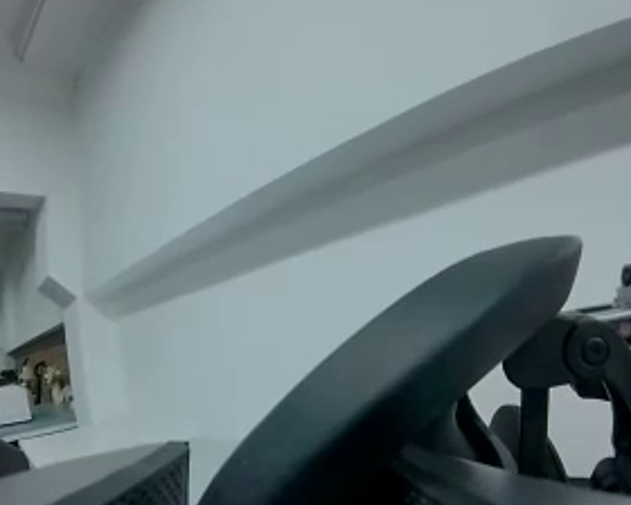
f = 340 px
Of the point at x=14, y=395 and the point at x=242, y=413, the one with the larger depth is the point at x=14, y=395.
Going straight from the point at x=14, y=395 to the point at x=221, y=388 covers 1.675 metres.
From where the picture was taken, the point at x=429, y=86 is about 0.599 metres away.
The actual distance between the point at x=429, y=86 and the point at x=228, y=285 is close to 0.834 metres.
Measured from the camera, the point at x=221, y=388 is 1.110 metres away.
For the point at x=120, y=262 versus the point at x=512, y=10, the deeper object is the point at x=120, y=262.
